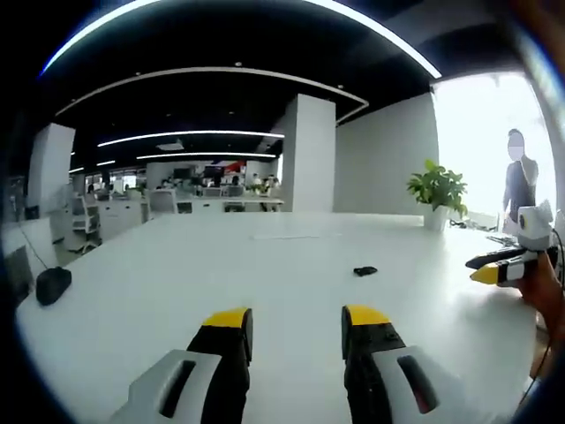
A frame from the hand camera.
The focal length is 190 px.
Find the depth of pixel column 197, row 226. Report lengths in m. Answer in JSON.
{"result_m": 0.608}

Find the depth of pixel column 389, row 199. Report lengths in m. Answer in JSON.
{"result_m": 2.470}

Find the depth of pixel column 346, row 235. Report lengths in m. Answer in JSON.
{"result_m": 0.581}

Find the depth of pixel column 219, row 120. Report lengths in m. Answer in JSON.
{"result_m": 3.552}

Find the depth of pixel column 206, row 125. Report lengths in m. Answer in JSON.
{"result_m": 3.724}

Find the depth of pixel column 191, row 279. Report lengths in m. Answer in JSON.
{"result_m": 0.242}

